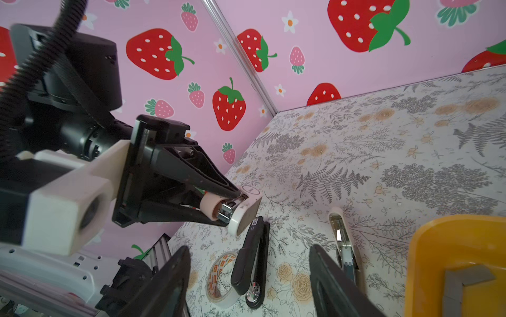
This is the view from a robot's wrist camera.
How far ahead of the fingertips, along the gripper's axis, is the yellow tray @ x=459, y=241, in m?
0.063 meters.
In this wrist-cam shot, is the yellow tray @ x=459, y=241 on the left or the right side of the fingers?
Right.
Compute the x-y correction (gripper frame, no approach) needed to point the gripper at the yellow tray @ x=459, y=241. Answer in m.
0.221 meters to the right, then 0.072 meters down.
